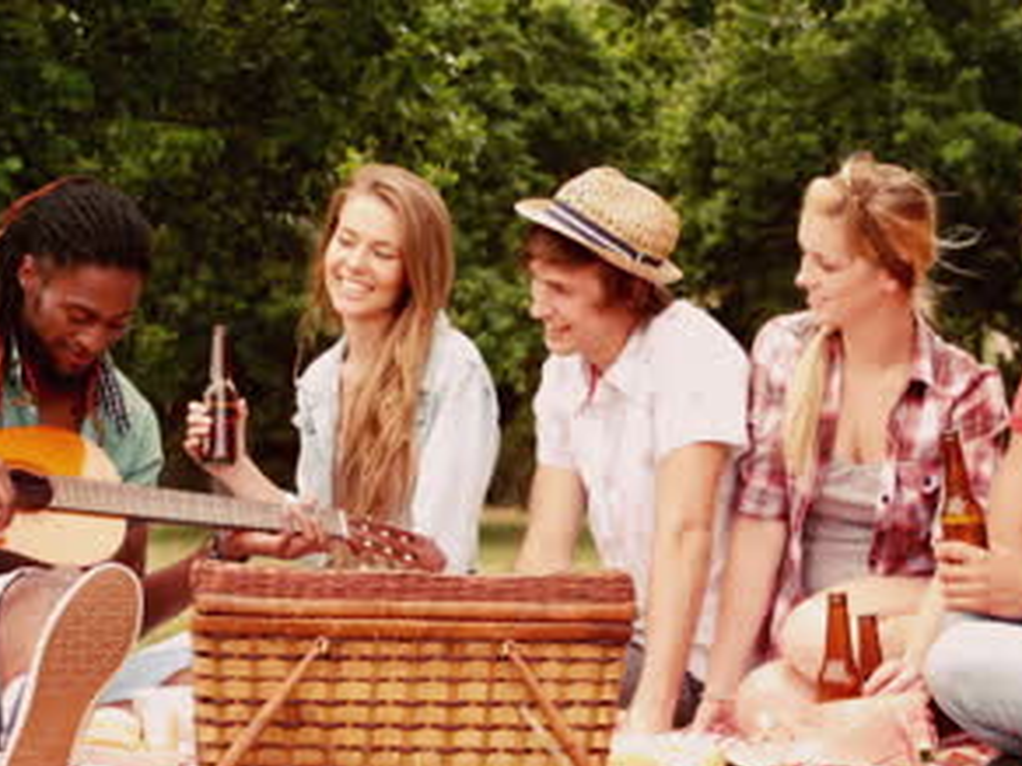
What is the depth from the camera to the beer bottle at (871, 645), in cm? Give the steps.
Opposite edges: (863, 614), (867, 681)
Actual size across the view ≈ 17.5 cm
Apparent size = √((867 - 863)² + (681 - 614)²) = 67 px
Focal length ≈ 2330 px
Distance = focal length × actual size / apparent size = 2330 × 17.5 / 67 = 608.6 cm
